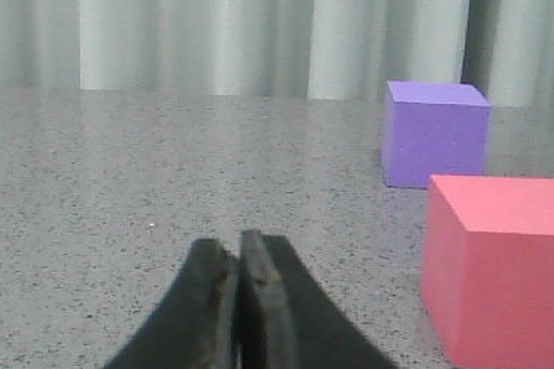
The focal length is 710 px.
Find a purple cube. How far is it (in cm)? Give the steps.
Location: (434, 120)
Endpoints: (384, 133), (486, 138)
Span in pixels = √((486 − 384)² + (138 − 133)²) = 102 px
Real span ≈ 6.5 cm
Distance = focal length × real span / span in pixels = 710 × 6.5 / 102 = 45.2 cm
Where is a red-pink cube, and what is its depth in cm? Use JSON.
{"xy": [522, 256], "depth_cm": 27.5}
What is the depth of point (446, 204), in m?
0.30
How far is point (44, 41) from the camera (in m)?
0.75
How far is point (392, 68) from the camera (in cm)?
72.8
